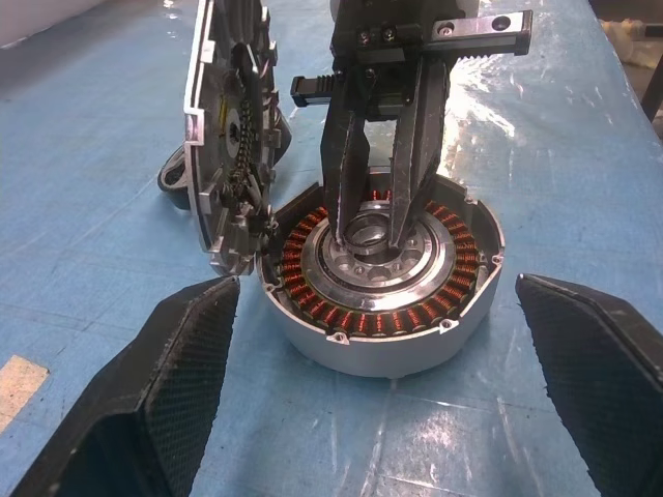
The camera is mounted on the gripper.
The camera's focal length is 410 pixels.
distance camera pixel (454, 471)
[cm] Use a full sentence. Along the camera's viewing axis, pixel (454, 471) is 12.6 centimeters out.
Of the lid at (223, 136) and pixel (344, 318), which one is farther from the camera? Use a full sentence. Depth comparison of pixel (344, 318) and the lid at (223, 136): the farther is pixel (344, 318).
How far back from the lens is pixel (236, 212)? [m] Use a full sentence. From the lens, pixel (236, 212) is about 0.136 meters away.
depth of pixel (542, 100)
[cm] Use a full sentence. Seen from the camera, pixel (542, 100) lies at a depth of 26.9 centimeters.
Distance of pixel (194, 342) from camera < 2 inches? no
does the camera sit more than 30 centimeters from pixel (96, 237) no
